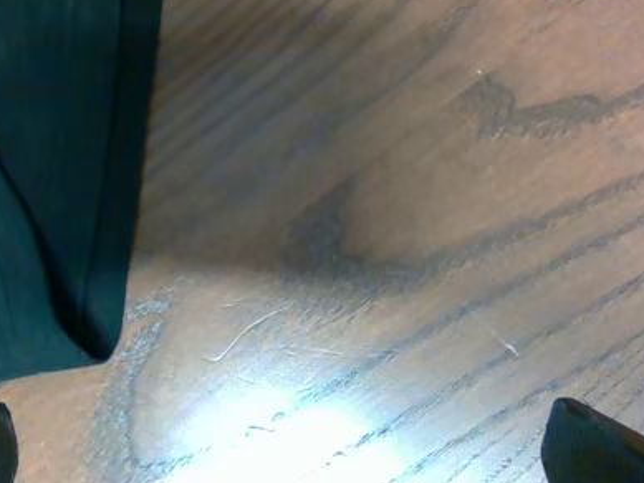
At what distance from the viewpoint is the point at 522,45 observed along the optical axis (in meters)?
0.178

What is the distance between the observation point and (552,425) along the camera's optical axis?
0.318 ft

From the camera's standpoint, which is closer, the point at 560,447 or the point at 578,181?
the point at 560,447

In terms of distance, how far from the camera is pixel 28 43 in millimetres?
174

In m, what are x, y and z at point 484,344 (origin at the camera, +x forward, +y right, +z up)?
(0.178, 0.052, -0.033)

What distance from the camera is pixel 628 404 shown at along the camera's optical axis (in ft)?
0.585

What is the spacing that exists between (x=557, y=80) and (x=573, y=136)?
0.019 m

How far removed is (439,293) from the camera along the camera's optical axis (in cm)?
17.7

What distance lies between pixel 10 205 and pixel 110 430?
8.3cm

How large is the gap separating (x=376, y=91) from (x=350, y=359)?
0.088 m

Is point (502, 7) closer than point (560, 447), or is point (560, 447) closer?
point (560, 447)

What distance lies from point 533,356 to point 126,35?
0.558 feet

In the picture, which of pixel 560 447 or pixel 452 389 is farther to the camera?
pixel 452 389

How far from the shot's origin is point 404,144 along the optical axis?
0.581 feet

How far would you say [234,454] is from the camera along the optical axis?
0.575 ft

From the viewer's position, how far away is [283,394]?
6.93 inches

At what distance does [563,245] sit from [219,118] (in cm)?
11.8

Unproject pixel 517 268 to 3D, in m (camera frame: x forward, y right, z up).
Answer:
(0.178, 0.062, -0.009)

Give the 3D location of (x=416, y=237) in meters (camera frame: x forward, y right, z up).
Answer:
(0.177, 0.030, 0.001)

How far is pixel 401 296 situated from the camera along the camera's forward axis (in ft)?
0.581

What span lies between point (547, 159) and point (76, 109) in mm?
155
